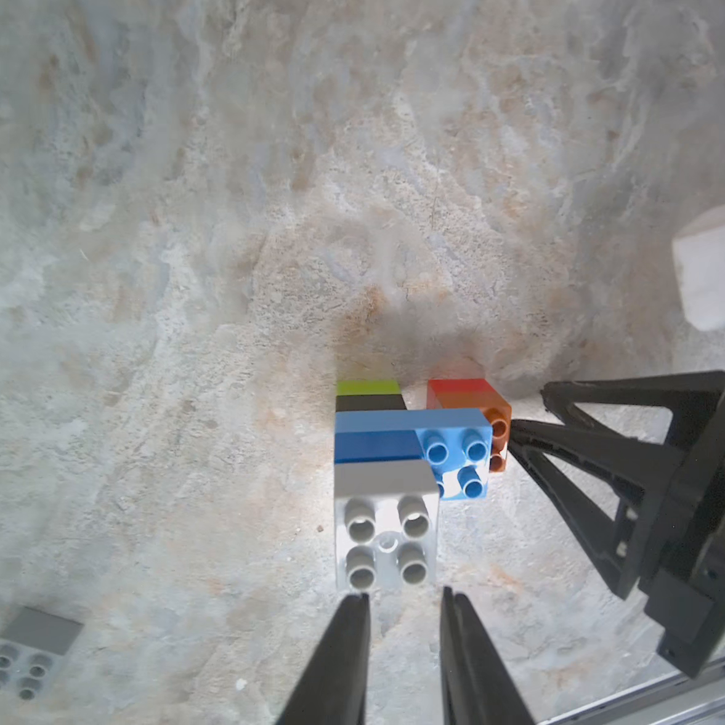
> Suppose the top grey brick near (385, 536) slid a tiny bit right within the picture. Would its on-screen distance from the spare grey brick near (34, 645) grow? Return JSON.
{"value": "yes"}
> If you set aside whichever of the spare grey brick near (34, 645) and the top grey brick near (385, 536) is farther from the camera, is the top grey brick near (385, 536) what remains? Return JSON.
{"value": "yes"}
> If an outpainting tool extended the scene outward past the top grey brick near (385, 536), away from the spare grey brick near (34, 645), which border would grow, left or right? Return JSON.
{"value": "right"}
